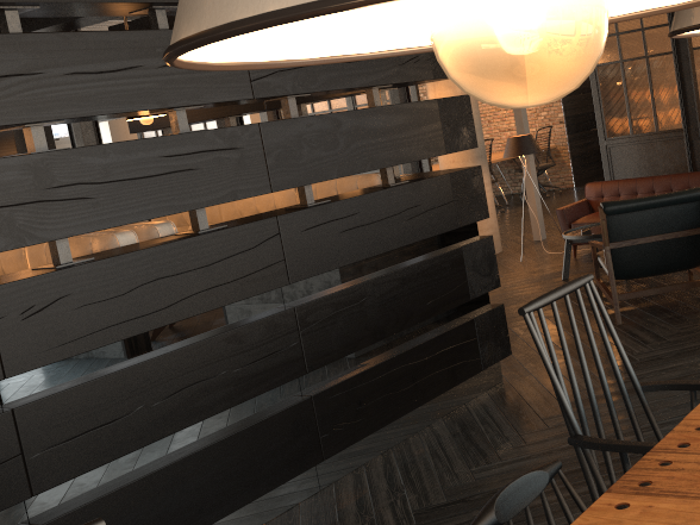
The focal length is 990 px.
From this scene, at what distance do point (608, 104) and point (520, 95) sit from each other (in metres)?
10.7

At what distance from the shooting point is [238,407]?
4.12m

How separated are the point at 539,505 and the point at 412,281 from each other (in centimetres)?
146

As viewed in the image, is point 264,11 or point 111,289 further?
point 111,289

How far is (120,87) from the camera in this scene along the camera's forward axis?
3.72 meters

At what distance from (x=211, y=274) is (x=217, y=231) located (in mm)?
167

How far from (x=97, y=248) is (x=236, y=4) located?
12.5ft

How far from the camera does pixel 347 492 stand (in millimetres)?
4331

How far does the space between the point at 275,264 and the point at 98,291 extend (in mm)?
798

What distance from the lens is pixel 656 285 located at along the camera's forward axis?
709 centimetres

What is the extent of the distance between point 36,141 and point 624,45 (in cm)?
817

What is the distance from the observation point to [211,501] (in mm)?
3934

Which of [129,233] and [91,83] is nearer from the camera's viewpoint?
[91,83]

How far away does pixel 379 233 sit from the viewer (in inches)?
184

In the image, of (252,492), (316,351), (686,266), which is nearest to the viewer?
(252,492)

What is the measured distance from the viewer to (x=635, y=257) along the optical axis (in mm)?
6199

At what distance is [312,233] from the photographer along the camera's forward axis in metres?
4.37

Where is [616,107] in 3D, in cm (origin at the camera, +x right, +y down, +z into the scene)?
(295, -173, 1070)

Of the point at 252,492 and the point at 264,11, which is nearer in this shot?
the point at 264,11

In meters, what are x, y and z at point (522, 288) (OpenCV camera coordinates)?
(1.40, 0.22, 7.99)

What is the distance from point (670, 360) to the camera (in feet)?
16.9

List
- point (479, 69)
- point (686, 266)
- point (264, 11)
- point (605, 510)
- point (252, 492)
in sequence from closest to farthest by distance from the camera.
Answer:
1. point (264, 11)
2. point (479, 69)
3. point (605, 510)
4. point (252, 492)
5. point (686, 266)

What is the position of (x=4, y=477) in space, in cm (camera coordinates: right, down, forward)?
(-102, 66, 337)
